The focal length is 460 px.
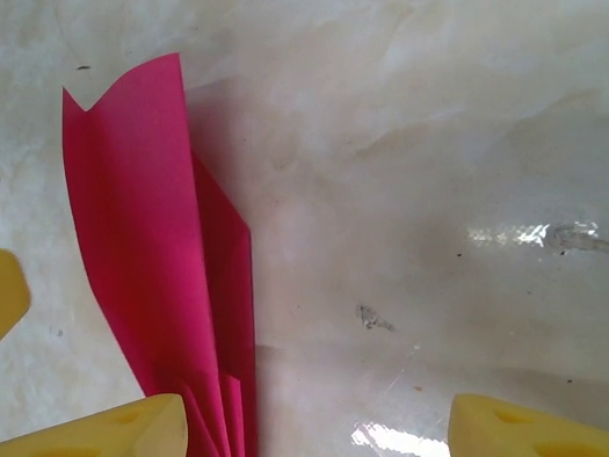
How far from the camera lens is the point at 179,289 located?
0.137m

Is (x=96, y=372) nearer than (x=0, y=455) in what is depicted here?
No

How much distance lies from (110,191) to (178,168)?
0.106ft

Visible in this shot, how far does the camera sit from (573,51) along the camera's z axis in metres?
0.095

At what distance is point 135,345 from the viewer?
0.488ft

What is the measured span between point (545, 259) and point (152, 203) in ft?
0.358

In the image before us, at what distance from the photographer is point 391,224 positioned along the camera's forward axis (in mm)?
119

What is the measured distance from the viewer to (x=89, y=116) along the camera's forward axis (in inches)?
6.23

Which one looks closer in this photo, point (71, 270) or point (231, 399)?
point (231, 399)

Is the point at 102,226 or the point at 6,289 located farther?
the point at 102,226

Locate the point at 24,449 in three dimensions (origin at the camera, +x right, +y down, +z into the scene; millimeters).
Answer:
(-42, 33, 68)

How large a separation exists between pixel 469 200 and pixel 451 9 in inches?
1.82

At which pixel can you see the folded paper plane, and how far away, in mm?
[165, 287], 140 mm

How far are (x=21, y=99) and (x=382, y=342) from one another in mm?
236

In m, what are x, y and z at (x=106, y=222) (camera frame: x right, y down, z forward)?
(-0.066, -0.002, 0.154)

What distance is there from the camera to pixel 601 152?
0.091 metres

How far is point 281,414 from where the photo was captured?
14.0 cm

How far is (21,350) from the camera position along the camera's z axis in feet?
0.817
